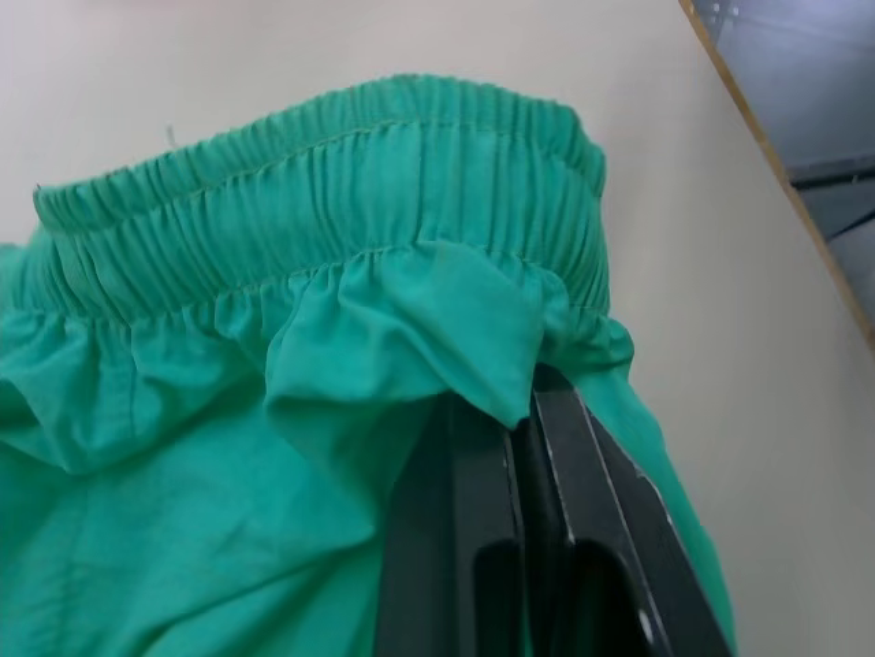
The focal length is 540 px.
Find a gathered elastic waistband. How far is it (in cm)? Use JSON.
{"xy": [402, 160], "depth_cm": 8.1}
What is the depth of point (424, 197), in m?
0.081
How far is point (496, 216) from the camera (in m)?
0.081
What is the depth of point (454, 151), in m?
0.081
